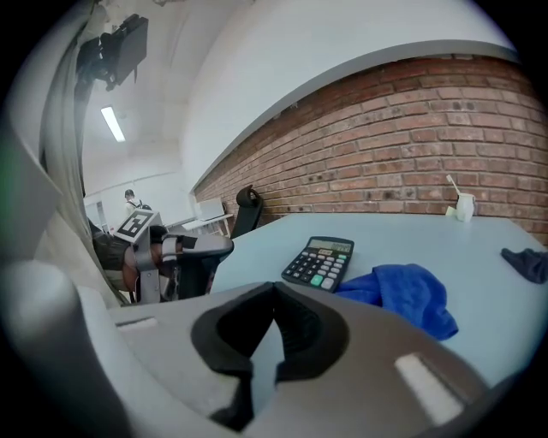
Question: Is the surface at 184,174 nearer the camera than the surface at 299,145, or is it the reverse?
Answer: surface at 299,145

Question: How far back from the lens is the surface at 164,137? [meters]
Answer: 2.41

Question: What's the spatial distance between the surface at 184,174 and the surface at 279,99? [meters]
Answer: 3.26

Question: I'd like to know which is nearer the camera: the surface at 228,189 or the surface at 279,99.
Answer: surface at 279,99

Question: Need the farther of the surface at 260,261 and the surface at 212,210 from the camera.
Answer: surface at 212,210

